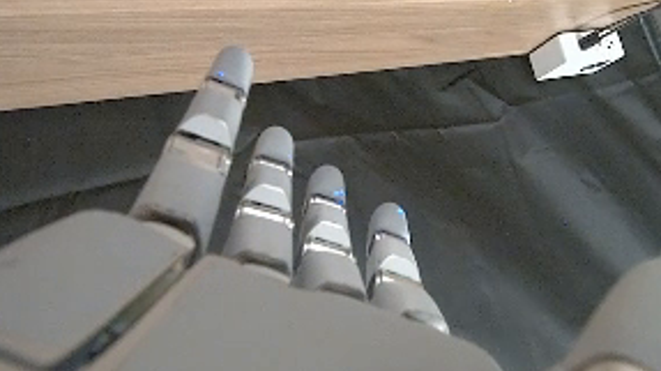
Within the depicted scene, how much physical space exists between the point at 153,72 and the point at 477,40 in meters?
0.41

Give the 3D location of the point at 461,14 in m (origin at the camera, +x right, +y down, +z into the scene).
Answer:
(0.156, -0.186, 0.585)

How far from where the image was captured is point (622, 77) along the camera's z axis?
0.88 m

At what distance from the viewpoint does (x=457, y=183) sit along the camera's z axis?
2.293ft

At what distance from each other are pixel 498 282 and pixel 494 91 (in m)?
0.27

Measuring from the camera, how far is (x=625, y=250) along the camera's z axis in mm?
793

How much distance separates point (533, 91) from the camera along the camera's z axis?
79.0 cm

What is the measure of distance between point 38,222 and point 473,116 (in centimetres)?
54.7

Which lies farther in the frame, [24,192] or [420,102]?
[420,102]

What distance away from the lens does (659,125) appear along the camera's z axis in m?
0.89

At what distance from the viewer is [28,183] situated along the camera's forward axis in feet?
1.69

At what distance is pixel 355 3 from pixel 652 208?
0.67 metres

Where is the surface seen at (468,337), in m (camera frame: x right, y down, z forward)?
(0.181, 0.181, 0.652)

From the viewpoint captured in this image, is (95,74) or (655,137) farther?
(655,137)

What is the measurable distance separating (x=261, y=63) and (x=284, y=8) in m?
0.10

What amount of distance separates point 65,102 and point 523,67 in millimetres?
636

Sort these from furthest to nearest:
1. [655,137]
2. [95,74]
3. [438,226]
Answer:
[655,137] > [438,226] > [95,74]

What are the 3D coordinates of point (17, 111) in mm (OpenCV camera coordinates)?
(-295, -66, 519)

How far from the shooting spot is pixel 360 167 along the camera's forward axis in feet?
2.12

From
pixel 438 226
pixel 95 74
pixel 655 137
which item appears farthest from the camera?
pixel 655 137

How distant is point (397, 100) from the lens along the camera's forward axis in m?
0.69

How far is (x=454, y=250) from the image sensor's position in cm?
67.4

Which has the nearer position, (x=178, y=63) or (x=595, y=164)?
(x=178, y=63)
